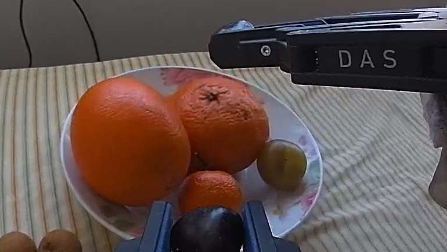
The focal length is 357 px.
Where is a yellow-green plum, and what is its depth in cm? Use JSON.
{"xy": [281, 163], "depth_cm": 22.2}
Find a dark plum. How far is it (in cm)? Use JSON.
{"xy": [206, 239], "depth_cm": 10.3}
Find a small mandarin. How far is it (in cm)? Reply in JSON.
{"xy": [211, 189], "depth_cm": 20.0}
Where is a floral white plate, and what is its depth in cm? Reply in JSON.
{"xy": [302, 198], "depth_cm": 21.9}
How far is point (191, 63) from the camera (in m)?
0.38
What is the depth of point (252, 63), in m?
0.16
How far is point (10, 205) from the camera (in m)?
0.20
